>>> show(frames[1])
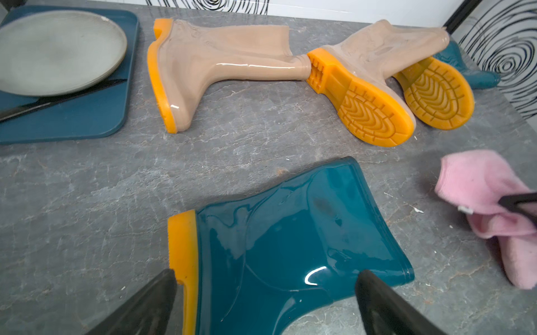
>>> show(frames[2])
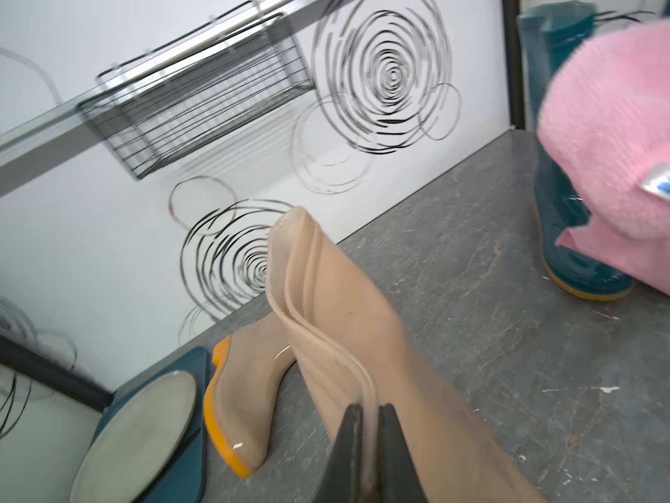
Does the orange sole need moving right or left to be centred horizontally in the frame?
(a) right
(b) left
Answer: a
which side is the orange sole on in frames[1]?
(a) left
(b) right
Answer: b
